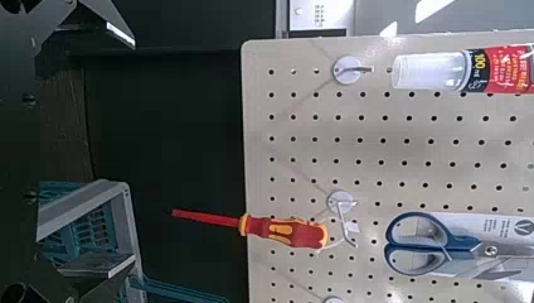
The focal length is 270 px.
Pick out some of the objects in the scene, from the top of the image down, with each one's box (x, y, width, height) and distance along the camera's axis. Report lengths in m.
- white pegboard: [242, 30, 292, 273]; 0.354 m
- red glue bottle: [392, 43, 142, 52]; 0.222 m
- white pegboard hook: [332, 56, 42, 29]; 0.332 m
- teal plastic crate: [39, 182, 190, 121]; 0.315 m
- white pegboard hook: [327, 191, 31, 56]; 0.372 m
- red screwdriver: [173, 210, 156, 39]; 0.302 m
- blue scissors: [384, 212, 150, 64]; 0.290 m

